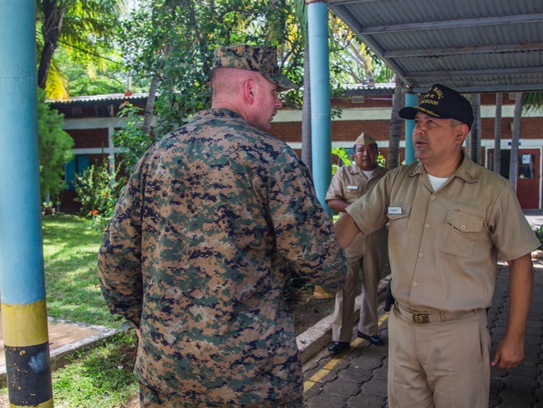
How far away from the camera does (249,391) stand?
1991mm

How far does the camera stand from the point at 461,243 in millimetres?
2667

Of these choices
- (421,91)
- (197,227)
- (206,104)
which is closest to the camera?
(197,227)

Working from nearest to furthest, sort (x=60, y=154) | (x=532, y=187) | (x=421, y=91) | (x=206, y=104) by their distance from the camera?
1. (x=206, y=104)
2. (x=421, y=91)
3. (x=60, y=154)
4. (x=532, y=187)

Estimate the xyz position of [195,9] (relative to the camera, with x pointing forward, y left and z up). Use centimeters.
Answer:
(756, 93, 239)

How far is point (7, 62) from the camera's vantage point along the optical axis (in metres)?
3.03

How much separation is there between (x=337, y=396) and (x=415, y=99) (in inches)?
242

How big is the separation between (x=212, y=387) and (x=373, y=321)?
3674 millimetres

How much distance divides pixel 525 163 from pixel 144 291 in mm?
24809

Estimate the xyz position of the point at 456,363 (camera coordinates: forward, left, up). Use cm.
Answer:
(258, -78, -67)

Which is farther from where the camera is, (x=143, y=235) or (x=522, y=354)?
(x=522, y=354)

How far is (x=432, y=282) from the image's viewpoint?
105 inches

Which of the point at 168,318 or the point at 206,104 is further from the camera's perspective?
the point at 206,104

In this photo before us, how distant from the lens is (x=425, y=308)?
265cm

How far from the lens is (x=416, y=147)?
9.32ft

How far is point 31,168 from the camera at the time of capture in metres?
3.12

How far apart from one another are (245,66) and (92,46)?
64.9 feet

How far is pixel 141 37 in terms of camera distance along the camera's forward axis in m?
7.70

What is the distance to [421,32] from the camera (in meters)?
6.53

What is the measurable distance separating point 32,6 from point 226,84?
1.54m

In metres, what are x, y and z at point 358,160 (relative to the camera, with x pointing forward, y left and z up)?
(5.57, -0.79, 0.39)

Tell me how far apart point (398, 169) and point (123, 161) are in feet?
14.1

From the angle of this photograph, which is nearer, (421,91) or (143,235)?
(143,235)
